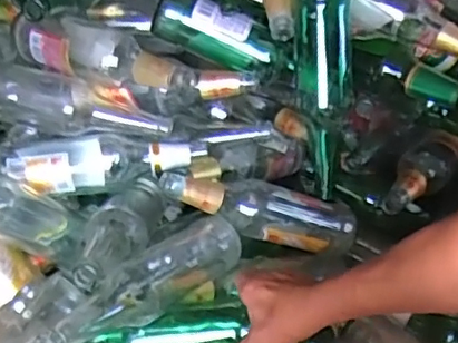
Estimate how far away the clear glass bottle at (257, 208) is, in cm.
76.8
